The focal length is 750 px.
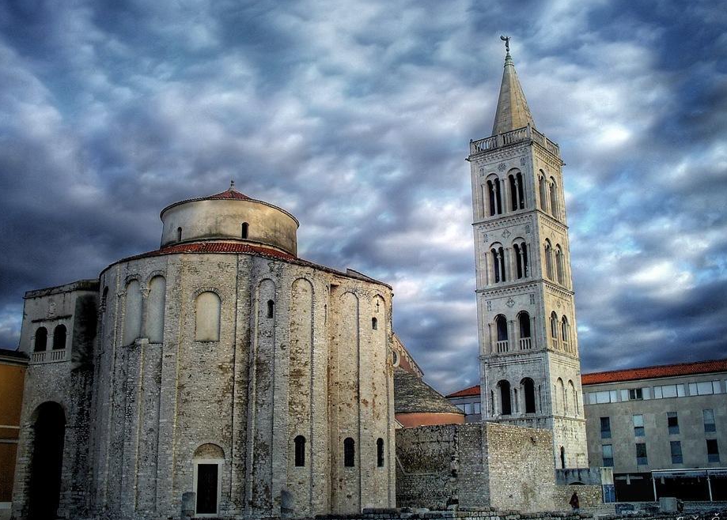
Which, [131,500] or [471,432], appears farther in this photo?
[471,432]

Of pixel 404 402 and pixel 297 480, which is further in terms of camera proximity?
pixel 404 402

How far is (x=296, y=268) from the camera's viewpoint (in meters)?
32.3

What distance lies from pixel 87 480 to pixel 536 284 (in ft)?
98.3

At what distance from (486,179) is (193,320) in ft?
94.3

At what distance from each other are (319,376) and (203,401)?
4.84 meters

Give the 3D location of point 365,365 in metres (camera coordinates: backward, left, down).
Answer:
(-34.18, -0.11, 4.78)

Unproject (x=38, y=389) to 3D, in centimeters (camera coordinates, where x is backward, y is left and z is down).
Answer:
(-3420, 1470, 585)

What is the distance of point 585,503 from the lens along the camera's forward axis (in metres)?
41.1

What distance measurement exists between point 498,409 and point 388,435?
55.3ft

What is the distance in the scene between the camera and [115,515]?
28905 millimetres

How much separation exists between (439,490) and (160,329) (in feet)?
48.9

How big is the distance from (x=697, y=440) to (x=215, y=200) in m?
40.2

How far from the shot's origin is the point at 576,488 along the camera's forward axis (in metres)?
40.9

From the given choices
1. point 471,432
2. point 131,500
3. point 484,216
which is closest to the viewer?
point 131,500

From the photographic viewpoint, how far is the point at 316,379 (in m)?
31.5

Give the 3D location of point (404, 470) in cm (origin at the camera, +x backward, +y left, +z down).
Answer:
(-3633, -198, 1014)

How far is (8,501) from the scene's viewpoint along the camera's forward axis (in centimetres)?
3260

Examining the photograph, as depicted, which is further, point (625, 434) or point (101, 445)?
point (625, 434)

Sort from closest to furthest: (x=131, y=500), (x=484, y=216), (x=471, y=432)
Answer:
(x=131, y=500)
(x=471, y=432)
(x=484, y=216)

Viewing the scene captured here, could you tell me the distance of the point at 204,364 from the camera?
30.3m

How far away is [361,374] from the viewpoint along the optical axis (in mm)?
33872

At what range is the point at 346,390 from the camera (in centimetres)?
3328
